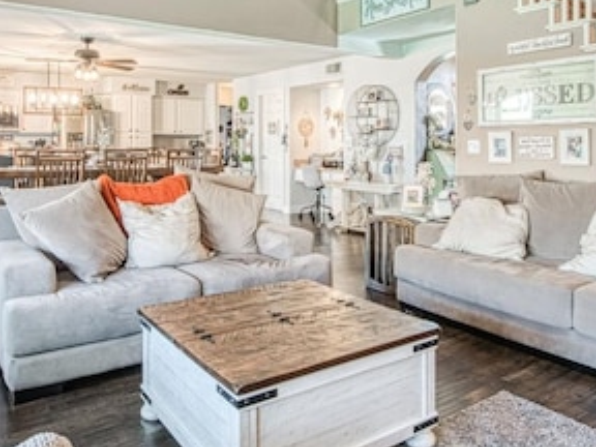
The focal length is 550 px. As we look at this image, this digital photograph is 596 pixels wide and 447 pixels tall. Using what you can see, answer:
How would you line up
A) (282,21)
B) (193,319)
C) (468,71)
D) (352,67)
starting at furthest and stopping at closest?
(352,67) → (282,21) → (468,71) → (193,319)

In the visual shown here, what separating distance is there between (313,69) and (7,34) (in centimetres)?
397

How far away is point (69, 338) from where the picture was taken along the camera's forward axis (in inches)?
106

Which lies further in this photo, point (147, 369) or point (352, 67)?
point (352, 67)

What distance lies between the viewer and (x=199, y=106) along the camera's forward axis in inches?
428

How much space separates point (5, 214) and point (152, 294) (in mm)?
1166

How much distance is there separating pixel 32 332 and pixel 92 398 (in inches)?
16.3

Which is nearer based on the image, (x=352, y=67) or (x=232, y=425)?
(x=232, y=425)

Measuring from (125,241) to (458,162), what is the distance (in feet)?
9.30

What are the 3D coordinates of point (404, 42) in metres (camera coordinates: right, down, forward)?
(1.23, -2.13, 6.15)

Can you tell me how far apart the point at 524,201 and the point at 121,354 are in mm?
2621

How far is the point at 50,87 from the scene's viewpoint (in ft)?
29.6

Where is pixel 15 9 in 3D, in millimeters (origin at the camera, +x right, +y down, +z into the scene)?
(-2197, -1672, 4019)

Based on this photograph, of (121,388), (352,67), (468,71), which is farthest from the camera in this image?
(352,67)

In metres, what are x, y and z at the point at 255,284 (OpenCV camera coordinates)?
(-0.25, 0.33, 3.29)

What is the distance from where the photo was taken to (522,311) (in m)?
3.09

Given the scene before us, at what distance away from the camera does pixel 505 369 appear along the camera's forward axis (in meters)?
3.01

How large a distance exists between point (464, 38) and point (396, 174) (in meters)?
2.37

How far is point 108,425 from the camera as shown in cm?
245

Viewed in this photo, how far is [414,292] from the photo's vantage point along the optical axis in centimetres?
385

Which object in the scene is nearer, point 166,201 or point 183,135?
point 166,201

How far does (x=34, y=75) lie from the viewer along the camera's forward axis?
885 cm

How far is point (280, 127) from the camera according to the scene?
8.55 metres
